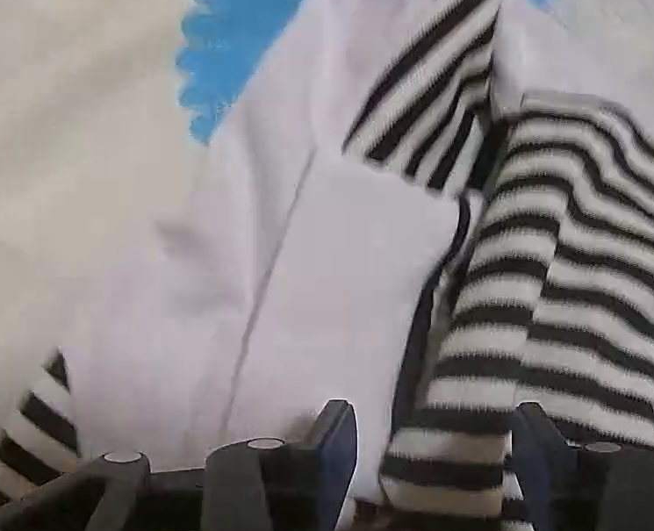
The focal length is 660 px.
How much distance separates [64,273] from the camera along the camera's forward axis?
18.7cm

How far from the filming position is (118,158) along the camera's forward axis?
202 mm

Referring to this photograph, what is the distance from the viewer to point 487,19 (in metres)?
0.222

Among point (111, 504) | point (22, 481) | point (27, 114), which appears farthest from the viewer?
point (27, 114)

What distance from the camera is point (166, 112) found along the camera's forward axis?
0.695 feet

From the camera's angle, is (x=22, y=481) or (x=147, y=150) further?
(x=147, y=150)

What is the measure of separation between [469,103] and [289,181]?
0.072 m

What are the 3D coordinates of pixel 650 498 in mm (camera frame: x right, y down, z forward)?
(43, 32, 77)

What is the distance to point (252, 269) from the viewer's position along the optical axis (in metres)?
0.204

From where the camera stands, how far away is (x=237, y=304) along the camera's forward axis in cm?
20.0

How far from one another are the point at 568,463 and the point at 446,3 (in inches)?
6.97

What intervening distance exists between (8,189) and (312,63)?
0.358 feet

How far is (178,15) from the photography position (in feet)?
0.735

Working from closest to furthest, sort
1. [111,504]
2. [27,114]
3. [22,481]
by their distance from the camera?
[111,504] < [22,481] < [27,114]

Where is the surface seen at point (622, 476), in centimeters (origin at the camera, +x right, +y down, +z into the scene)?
(4.2, 3.1, 8.4)

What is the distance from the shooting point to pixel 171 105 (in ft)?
0.699

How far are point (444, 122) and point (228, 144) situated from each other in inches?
2.93

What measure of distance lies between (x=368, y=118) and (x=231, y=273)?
6.8 centimetres

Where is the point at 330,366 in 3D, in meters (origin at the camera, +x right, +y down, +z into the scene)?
(0.001, 0.031, 0.199)

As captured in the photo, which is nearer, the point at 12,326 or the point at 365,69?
the point at 12,326

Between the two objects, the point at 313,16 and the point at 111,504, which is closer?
the point at 111,504

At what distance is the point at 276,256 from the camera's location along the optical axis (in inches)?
8.02

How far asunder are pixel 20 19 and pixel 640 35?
29.9cm
